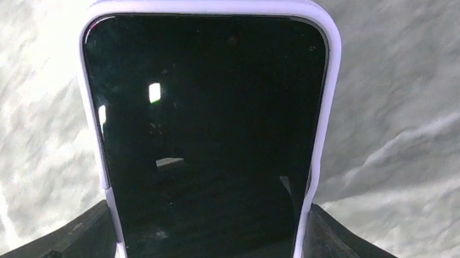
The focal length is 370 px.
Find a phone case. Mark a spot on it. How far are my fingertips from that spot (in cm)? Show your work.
Where the fingertips would meet: pixel (211, 210), depth ≈ 14.9 cm
Phone case: pixel (180, 3), depth ≈ 9.8 cm
Ahead = object depth - fingertip depth = 9.8 - 14.9 = -5.1 cm
Right of the fingertips ≈ -0.6 cm
Down from the fingertips ≈ -6.2 cm
Straight-line distance = sqrt(ahead^2 + right^2 + down^2) = sqrt((-5.1)^2 + (-0.6)^2 + (-6.2)^2) = 8.1 cm
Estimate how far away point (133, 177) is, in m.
0.13
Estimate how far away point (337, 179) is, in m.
0.15
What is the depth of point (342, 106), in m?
0.13
